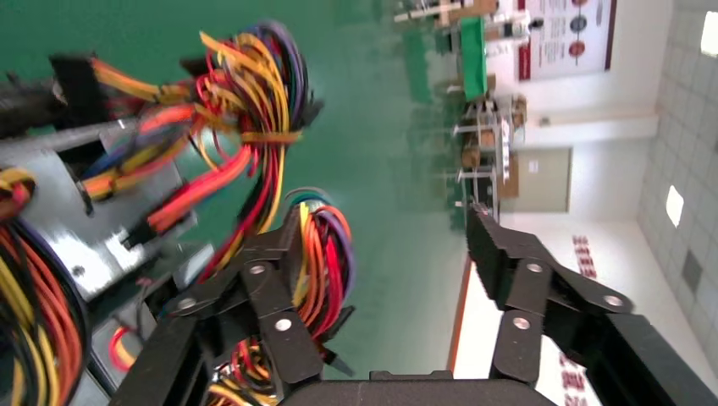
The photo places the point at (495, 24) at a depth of 4.34 metres.
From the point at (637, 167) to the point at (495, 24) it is 3.17 metres.
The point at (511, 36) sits 4.41 metres from the camera.
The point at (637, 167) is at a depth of 5.44 metres.
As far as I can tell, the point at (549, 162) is 5.70 metres from the camera.
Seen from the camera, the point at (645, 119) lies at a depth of 5.06 metres.
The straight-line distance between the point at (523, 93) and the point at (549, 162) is 1.16 metres.
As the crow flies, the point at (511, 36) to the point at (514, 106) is 1.00 metres.
